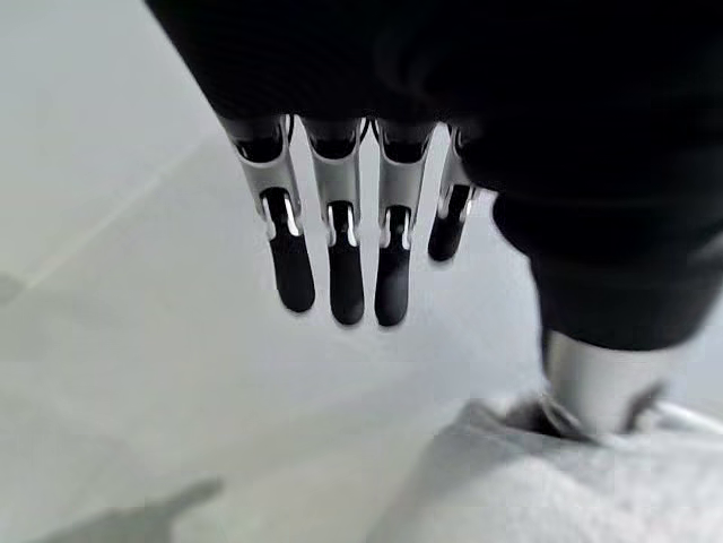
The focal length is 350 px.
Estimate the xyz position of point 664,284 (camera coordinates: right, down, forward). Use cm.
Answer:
(8.0, -0.2, 9.7)

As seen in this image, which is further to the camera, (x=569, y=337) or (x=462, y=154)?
(x=569, y=337)

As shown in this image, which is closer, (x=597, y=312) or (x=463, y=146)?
(x=463, y=146)

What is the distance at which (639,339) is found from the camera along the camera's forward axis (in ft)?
0.423

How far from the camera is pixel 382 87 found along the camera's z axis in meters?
0.067

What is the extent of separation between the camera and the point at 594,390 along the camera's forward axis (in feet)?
0.544

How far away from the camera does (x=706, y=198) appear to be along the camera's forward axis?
0.070 meters

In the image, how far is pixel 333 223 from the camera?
14.3cm

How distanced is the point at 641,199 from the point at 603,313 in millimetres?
70

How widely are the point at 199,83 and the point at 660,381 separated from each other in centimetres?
19.8

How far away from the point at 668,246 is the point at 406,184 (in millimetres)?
83

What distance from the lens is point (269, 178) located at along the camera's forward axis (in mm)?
115

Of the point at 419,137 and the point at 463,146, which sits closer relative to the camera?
the point at 463,146

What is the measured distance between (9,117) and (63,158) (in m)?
0.105

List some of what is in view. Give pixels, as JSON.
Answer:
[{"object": "cloth", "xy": [532, 485]}]

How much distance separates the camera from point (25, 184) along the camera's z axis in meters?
0.446

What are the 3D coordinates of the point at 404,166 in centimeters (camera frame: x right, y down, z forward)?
(1.3, -4.6, 12.9)

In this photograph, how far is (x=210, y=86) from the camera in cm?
7.3
